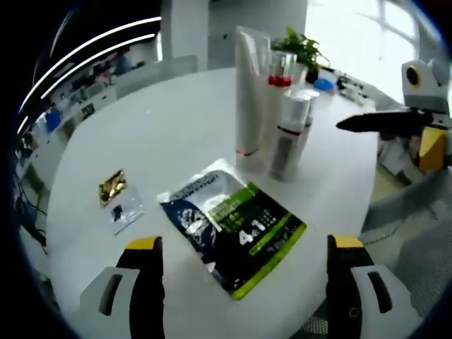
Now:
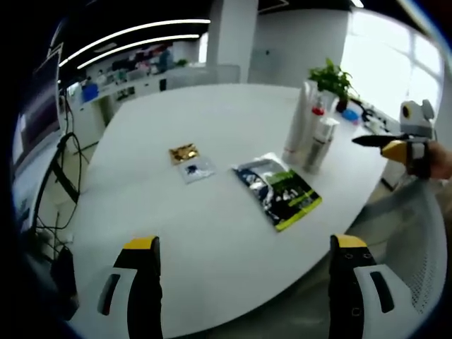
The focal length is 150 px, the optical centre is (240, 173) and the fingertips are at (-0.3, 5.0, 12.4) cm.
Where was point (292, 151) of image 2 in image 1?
[247, 154]
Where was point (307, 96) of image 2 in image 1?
[253, 55]
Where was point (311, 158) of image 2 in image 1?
[281, 161]
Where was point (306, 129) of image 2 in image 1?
[263, 114]
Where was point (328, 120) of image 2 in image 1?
[300, 92]
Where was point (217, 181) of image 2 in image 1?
[145, 227]
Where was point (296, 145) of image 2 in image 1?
[252, 143]
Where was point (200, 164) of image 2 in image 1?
[125, 202]
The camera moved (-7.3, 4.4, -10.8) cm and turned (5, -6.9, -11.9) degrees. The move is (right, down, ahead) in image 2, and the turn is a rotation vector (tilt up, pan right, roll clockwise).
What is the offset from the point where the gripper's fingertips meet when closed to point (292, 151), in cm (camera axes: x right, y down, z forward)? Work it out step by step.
Match in image 1: (247, 154)
Lens distortion: too large to triangulate
Depth by eye ≈ 30.6 cm
Right of the camera ≈ 11.1 cm
Down from the camera ≈ -4.8 cm
From the fingertips = (right, down, depth) - fingertips = (11.1, -4.8, 30.6) - (-0.3, 5.0, 12.4) = (11.4, -9.8, 18.2) cm
Between the fingers? no
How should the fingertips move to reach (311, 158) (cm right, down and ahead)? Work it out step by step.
Match in image 1: (281, 161)
Lens distortion: small
With the camera's turn undone = (281, 161) rotated by (-5, 6.9, 11.9) degrees = (301, 185)
Parallax in y = 185 - 158 = 27 px
Pixels from centre = 185 - 173 = 12 px
Depth = (focal length × move down - pixels from centre × move ahead) / parallax = (150 × 4.4 - 12 × (-10.8)) / 27 = (660 - (-129.6)) / 27 = 789.6 / 27 = 29.2 cm
Right of the camera ≈ 15.1 cm
Down from the camera ≈ -3.2 cm
From the fingertips = (right, down, depth) - fingertips = (15.1, -3.2, 29.2) - (-0.3, 5.0, 12.4) = (15.4, -8.2, 16.8) cm
Between the fingers? no
